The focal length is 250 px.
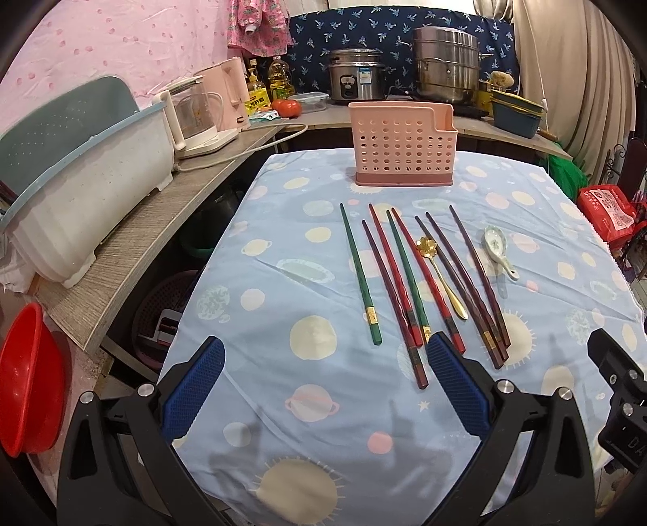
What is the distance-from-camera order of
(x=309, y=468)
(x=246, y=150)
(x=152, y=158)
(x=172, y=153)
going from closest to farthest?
(x=309, y=468), (x=152, y=158), (x=172, y=153), (x=246, y=150)

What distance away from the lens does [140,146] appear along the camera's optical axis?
32.6 centimetres

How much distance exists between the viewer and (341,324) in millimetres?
239

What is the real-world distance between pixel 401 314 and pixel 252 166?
2.124ft

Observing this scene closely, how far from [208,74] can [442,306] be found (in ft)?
2.599

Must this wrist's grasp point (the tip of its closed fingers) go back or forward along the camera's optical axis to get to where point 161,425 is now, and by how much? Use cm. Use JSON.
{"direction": "back", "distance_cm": 7.8}

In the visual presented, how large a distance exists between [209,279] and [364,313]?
21.0 centimetres

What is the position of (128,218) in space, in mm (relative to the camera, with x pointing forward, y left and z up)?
(365, 374, 84)

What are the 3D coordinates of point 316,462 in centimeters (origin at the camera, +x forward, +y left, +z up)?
(14.8, 0.6, -15.6)

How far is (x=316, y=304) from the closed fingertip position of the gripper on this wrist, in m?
0.131

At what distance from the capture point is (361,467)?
14.1 cm

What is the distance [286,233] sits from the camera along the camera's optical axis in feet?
1.163

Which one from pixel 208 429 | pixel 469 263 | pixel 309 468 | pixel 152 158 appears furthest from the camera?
pixel 152 158

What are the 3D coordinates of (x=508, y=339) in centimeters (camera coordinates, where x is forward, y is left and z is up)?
(18.8, -18.4, -7.6)

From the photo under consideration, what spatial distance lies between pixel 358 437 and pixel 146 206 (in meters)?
0.499

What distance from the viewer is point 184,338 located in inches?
9.77

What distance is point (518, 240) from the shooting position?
0.283 m

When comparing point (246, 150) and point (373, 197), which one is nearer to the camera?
point (373, 197)

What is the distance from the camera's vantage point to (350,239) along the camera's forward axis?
0.325 m

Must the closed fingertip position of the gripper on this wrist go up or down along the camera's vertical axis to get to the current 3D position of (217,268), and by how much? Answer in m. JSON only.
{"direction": "up", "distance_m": 0.027}

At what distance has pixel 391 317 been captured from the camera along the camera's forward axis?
23.7 cm

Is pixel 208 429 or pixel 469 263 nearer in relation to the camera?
pixel 208 429

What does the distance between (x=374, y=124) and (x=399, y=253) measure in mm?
218

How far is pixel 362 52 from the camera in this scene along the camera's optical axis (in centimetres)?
72.4

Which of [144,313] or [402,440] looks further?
[144,313]

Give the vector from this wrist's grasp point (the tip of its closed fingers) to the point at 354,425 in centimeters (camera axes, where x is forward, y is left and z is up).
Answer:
(3.8, -2.5, -9.6)

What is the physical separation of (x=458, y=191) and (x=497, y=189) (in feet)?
0.325
